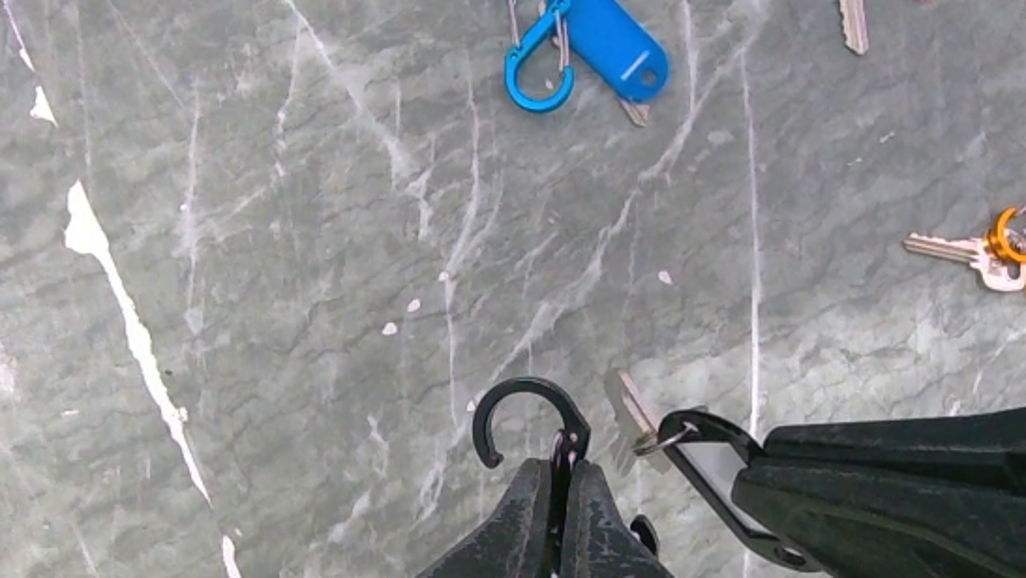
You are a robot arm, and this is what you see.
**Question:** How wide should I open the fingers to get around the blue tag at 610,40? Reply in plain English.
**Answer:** 2.1 centimeters

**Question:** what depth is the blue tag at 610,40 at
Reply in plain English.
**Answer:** 24.5 centimeters.

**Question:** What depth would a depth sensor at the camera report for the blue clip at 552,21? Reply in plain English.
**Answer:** The blue clip at 552,21 sits about 23.9 centimeters away.

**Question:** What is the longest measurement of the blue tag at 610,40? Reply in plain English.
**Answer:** Maybe 4.1 centimeters.

